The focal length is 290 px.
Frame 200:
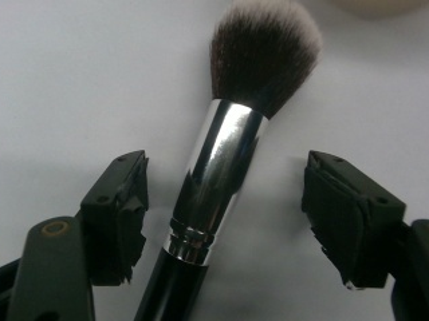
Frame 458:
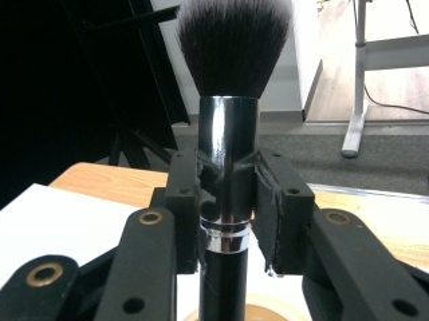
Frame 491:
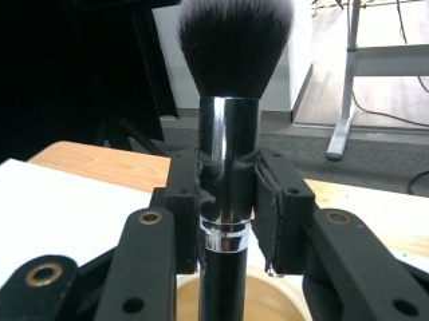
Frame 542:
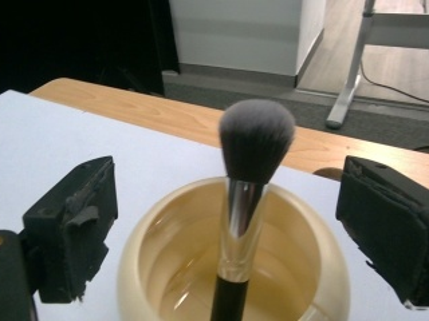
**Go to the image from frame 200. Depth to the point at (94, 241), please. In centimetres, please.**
6 cm

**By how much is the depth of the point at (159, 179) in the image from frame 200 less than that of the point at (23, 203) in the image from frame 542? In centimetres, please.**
18 cm

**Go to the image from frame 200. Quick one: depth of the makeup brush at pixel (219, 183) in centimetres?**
9 cm

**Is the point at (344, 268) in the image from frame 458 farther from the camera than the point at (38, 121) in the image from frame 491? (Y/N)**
N

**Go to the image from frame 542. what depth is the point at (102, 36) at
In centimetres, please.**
133 cm

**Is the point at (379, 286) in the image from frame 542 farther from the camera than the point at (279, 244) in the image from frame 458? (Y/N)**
Y

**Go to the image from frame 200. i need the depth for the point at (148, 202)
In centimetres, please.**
10 cm

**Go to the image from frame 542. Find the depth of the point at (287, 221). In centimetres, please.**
16 cm

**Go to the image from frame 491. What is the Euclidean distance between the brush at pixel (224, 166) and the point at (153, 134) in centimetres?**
146 cm

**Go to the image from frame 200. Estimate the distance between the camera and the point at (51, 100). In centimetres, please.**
11 cm

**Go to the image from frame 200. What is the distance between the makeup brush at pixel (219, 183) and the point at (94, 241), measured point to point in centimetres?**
4 cm

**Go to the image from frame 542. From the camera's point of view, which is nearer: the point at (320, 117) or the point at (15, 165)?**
the point at (15, 165)

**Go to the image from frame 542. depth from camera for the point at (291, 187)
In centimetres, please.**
28 cm

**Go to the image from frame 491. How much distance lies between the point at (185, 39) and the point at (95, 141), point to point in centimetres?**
148 cm

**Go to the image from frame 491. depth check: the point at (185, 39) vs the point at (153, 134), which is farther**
the point at (153, 134)

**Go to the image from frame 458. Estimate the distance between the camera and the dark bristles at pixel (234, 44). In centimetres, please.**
9 cm

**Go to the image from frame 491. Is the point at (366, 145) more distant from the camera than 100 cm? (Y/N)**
Y

